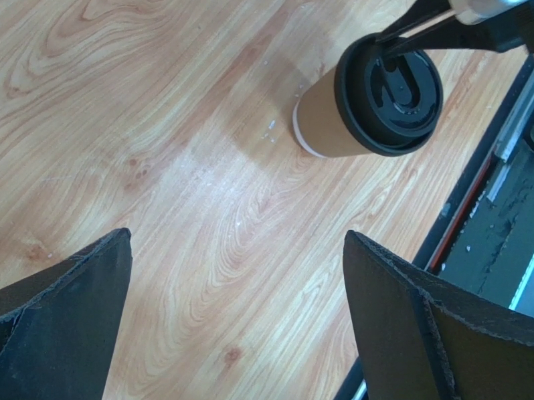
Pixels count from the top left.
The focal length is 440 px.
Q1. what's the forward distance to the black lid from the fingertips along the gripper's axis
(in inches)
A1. Roughly 6.2 inches ahead of the tips.

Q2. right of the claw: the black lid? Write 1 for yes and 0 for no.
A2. 1

